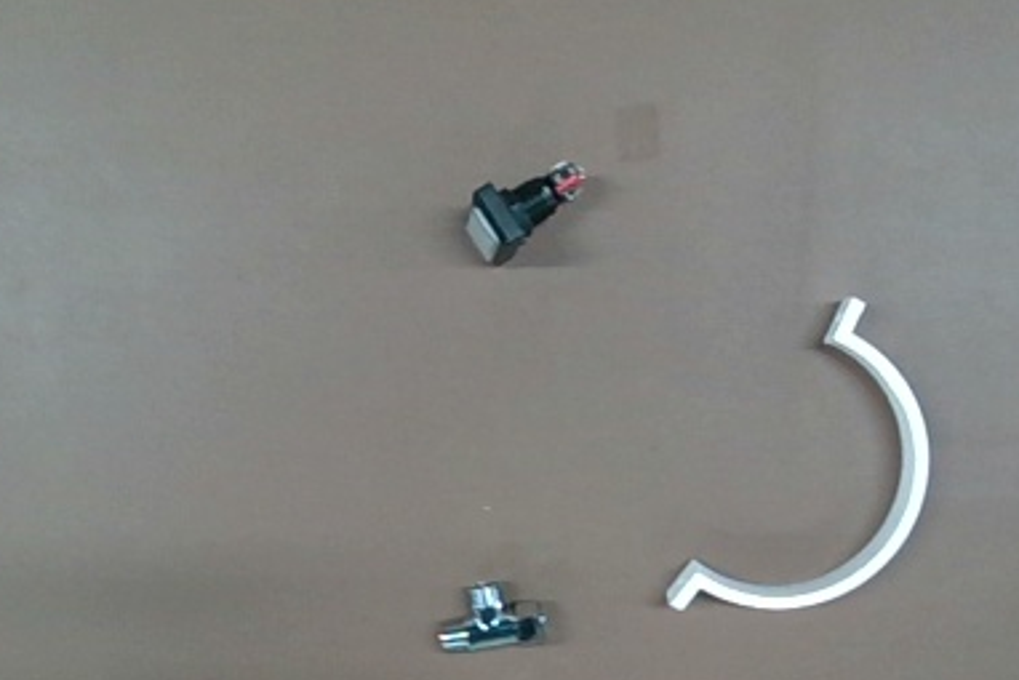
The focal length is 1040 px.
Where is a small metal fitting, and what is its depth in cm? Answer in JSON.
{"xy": [494, 622], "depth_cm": 58.7}
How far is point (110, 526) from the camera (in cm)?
60.8
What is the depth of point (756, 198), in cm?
56.7
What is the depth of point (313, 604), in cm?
60.7
